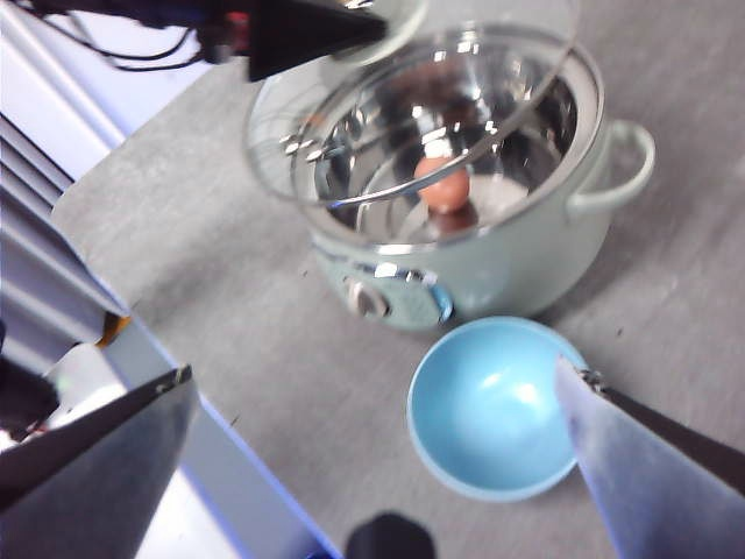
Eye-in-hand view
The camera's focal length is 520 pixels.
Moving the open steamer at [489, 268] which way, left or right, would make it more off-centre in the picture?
right
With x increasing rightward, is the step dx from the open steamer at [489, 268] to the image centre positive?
no
